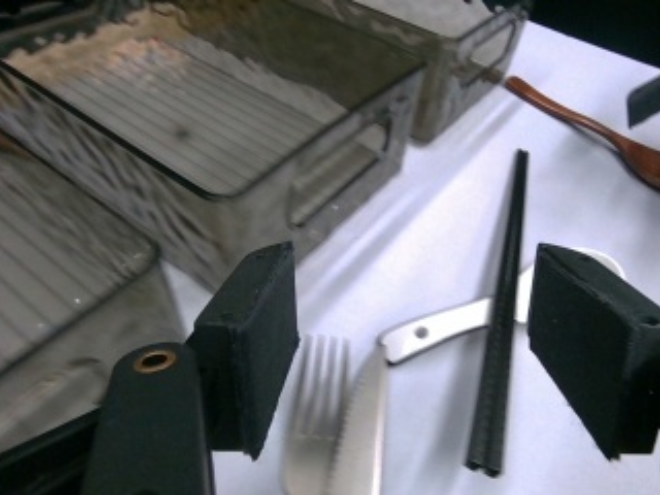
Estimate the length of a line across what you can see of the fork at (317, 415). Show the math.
Real size ≈ 1.9 cm
Edges: (293, 412), (338, 419)
Size in the image = sqrt((338 - 293)^2 + (419 - 412)^2) = 46 px
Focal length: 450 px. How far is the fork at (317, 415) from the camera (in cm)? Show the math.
Depth = focal length * real size / size in the image = 450 * 1.9 / 46 = 18.6 cm
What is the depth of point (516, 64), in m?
0.419
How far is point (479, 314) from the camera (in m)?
0.218
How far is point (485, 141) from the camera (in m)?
0.336
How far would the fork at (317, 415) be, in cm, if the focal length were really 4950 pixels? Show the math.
Depth = focal length * real size / size in the image = 4950 * 1.9 / 46 = 204.5 cm
